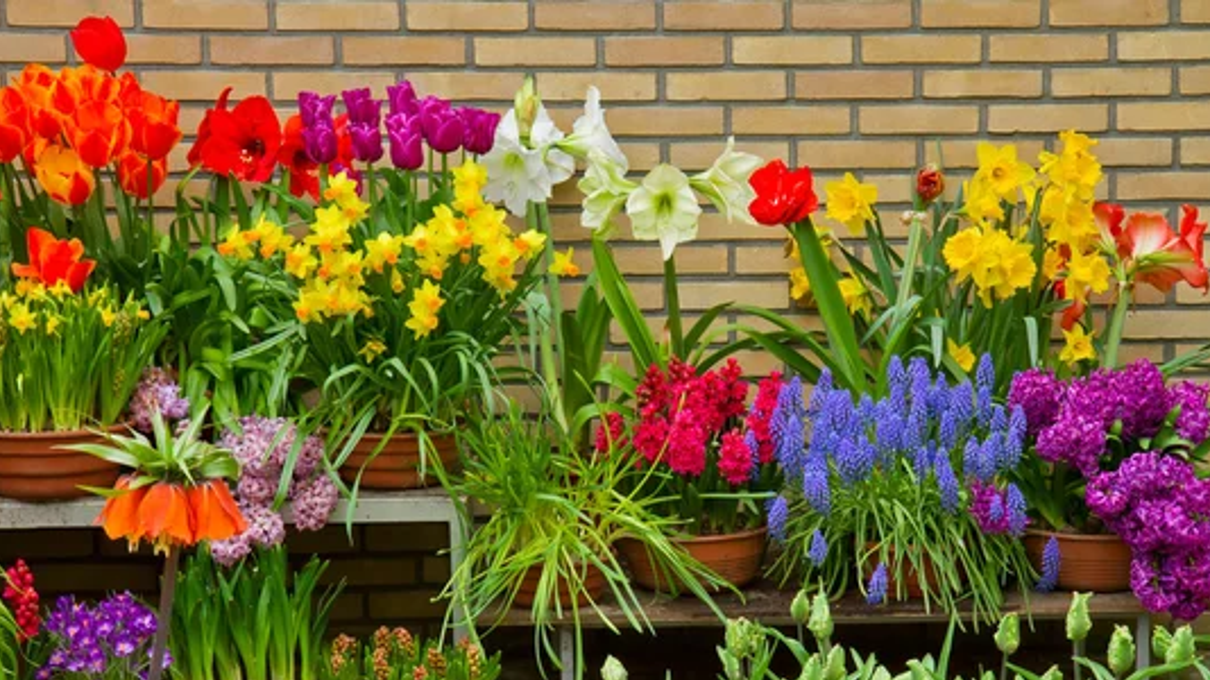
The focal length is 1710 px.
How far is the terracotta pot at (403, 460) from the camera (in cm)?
354.1
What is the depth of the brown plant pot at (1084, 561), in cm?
363.1
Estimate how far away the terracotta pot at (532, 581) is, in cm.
353.3
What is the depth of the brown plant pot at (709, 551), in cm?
359.9
